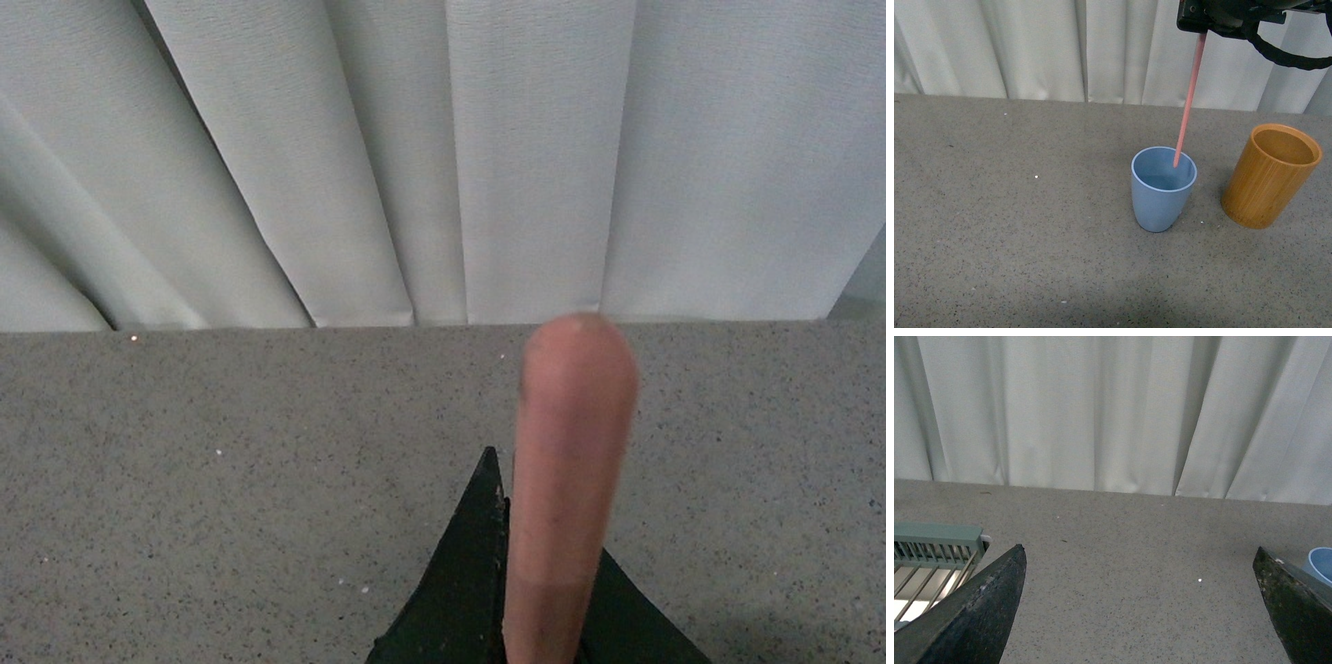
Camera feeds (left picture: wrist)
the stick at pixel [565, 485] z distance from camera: 5.3cm
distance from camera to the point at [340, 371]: 42.3cm
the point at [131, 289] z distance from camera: 44.9cm
